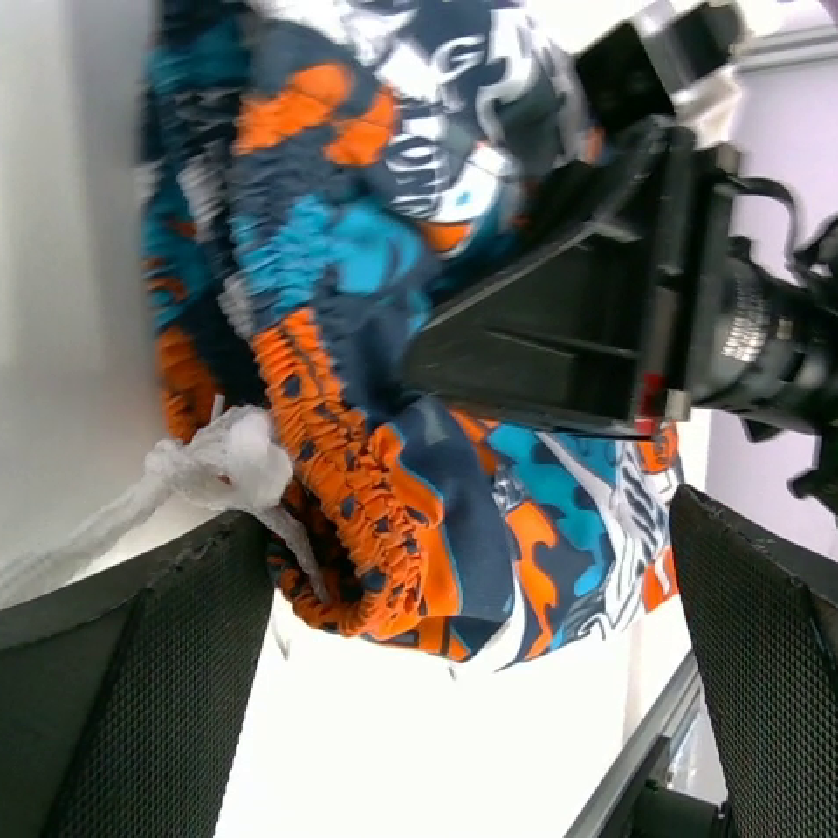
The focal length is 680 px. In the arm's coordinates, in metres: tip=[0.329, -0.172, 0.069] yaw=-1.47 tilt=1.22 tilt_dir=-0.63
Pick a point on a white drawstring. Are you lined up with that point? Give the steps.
White drawstring: pixel (234, 467)
Going straight down, the gripper lands at: (265, 473)
Offset right in the picture ~ -0.034 m
Offset up in the picture ~ 0.009 m
Picture right, in the arm's axes = (cos(yaw), sin(yaw)) = (cos(-1.47), sin(-1.47)) = (0.101, -0.995)
Picture up, in the arm's axes = (-sin(yaw), cos(yaw)) = (0.995, 0.101)
Move = offset right * picture right + offset up * picture up = -0.034 * (0.101, -0.995) + 0.009 * (0.995, 0.101) = (0.006, 0.035) m
Goal = tip + move = (0.329, -0.172) + (0.006, 0.035) = (0.335, -0.137) m
Distance to move = sqrt(0.006**2 + 0.035**2) = 0.036 m
Lined up (within 0.02 m)? 0.036 >= 0.02, so no
